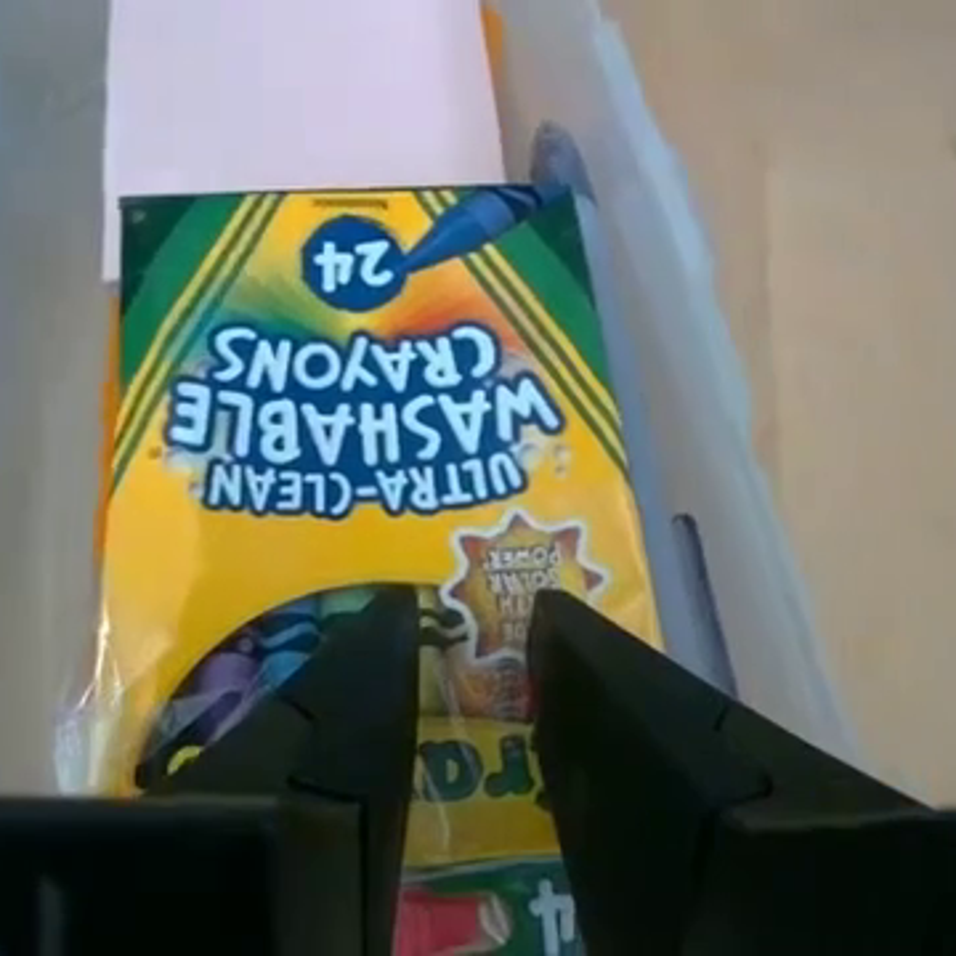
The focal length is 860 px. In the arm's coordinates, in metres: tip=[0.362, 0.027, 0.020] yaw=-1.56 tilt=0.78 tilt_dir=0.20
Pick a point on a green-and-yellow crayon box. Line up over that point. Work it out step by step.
Green-and-yellow crayon box: pixel (367, 455)
Going straight down, the gripper lands at: (477, 636)
Offset right in the image ≈ -0.012 m
Offset up in the image ≈ 0.021 m
Image right, in the arm's axes = (cos(yaw), sin(yaw)) = (cos(-1.56), sin(-1.56)) = (0.011, -1.000)
Image up, in the arm's axes = (-sin(yaw), cos(yaw)) = (1.000, 0.011)
Move = offset right × image right + offset up × image up = -0.012 × (0.011, -1.000) + 0.021 × (1.000, 0.011) = (0.021, 0.012) m
Goal = tip + move = (0.362, 0.027) + (0.021, 0.012) = (0.383, 0.039) m
Distance to move = √(0.021² + 0.012²) = 0.024 m
Already lined up (within 0.02 m)? 0.024 ≥ 0.02, so no
